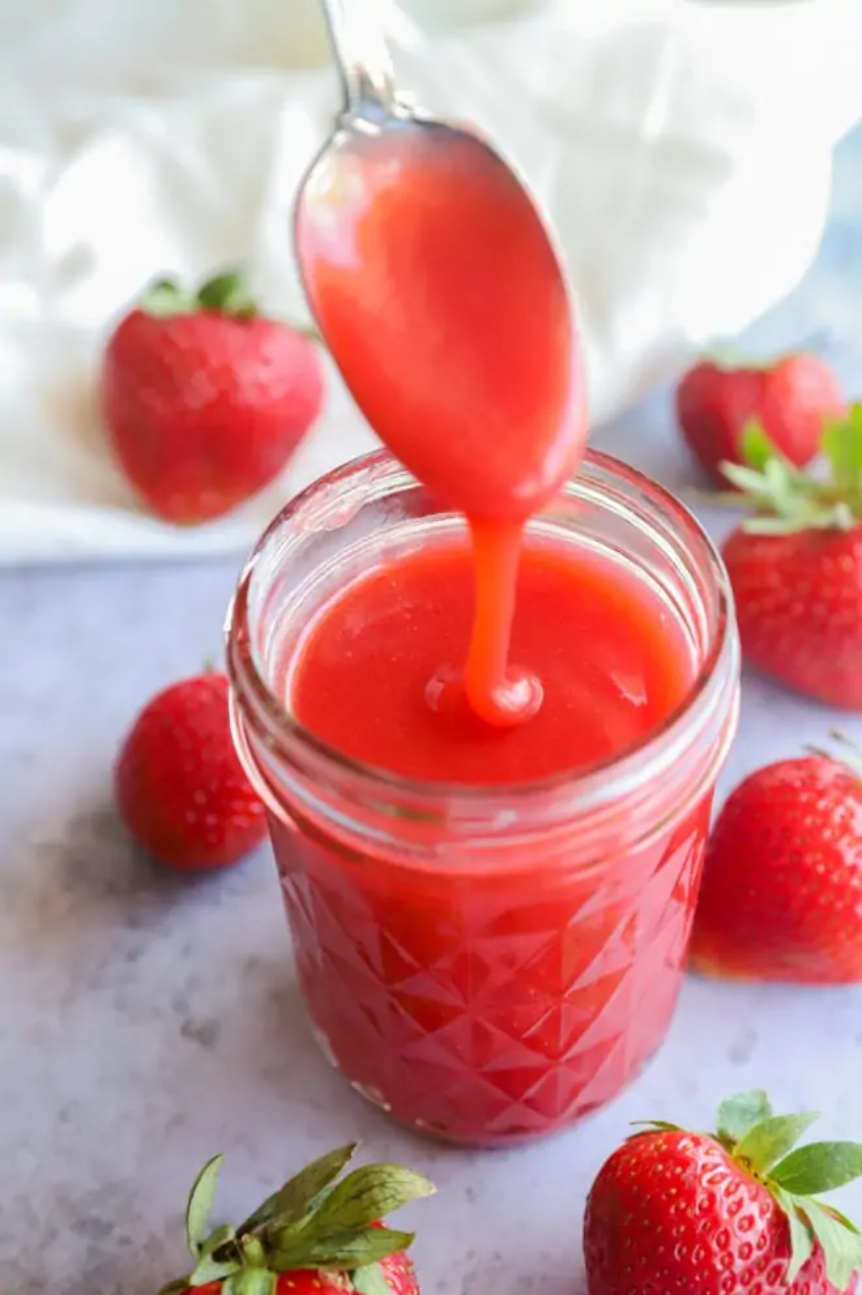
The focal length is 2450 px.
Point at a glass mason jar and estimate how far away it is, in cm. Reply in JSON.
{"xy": [478, 876], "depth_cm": 32.9}
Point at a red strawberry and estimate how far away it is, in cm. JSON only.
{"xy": [207, 397], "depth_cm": 45.7}
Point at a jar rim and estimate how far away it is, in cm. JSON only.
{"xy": [483, 794], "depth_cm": 31.5}
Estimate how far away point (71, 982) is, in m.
0.40
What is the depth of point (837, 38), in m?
0.49
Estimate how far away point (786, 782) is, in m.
0.39
